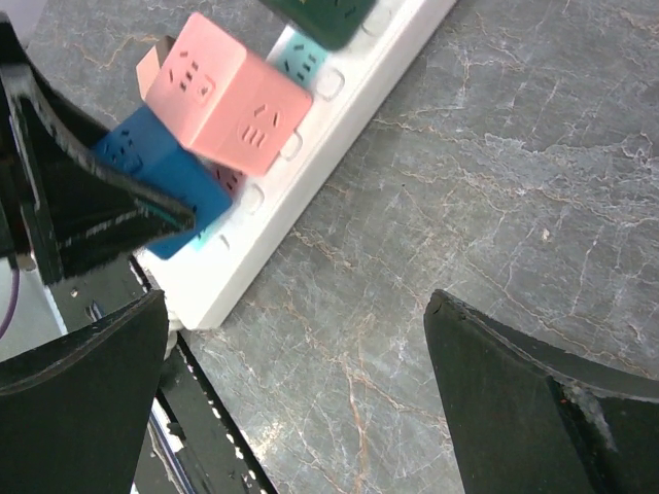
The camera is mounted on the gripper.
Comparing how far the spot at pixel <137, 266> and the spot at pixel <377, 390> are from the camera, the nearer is the spot at pixel <377, 390>.
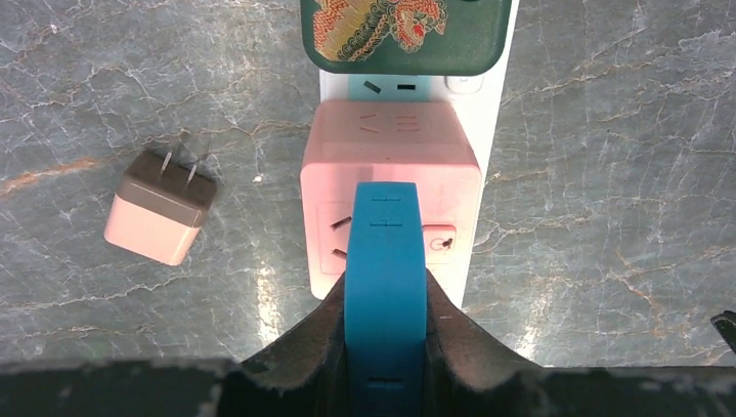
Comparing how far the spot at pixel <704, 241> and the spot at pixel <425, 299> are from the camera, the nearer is the spot at pixel <425, 299>.
